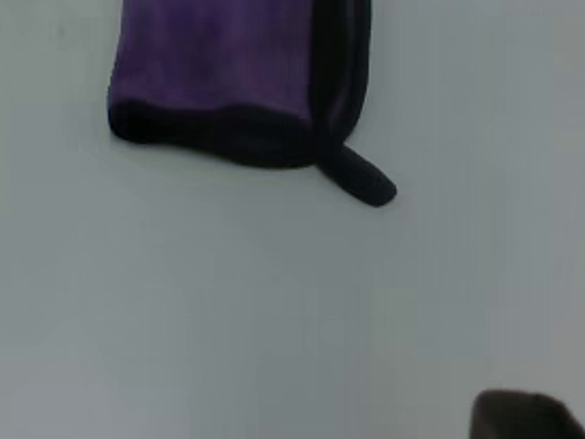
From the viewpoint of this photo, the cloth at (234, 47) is 22.2 inches away.
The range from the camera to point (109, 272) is 20.7 inches.
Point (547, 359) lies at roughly 20.8 inches from the camera.
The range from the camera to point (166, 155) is 21.8 inches.
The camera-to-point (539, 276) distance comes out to 21.5 inches.
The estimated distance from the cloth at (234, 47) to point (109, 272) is 4.6 inches.
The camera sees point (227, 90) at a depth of 21.8 inches.
